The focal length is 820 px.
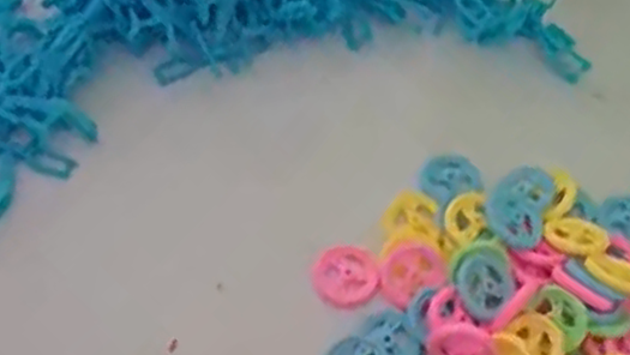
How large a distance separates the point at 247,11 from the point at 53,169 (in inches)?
5.00

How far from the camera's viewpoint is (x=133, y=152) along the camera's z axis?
1.418 ft

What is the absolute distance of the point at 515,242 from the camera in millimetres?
364

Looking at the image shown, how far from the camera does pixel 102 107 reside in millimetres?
429

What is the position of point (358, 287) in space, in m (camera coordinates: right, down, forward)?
(0.020, 0.050, 0.371)

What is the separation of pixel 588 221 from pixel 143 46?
24.0 cm

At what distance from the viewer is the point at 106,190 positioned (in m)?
0.430

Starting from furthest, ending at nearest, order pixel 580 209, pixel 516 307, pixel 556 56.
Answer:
1. pixel 556 56
2. pixel 580 209
3. pixel 516 307

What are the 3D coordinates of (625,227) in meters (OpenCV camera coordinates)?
(0.151, 0.024, 0.385)

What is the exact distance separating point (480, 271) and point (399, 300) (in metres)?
0.041

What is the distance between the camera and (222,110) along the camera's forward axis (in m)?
0.444

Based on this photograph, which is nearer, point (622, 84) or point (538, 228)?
point (538, 228)

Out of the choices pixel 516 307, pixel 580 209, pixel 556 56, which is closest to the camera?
pixel 516 307

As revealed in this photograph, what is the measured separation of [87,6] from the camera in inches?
16.70

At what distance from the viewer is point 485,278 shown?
13.82 inches

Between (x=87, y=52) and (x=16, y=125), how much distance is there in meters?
0.051

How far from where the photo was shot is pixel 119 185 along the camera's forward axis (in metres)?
0.433

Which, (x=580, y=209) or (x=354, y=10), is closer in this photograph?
(x=580, y=209)

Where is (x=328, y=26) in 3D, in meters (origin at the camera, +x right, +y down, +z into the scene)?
(0.008, -0.080, 0.441)

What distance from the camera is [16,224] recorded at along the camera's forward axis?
41.4cm

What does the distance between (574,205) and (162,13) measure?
0.229 m

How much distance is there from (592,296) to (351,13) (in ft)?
0.645
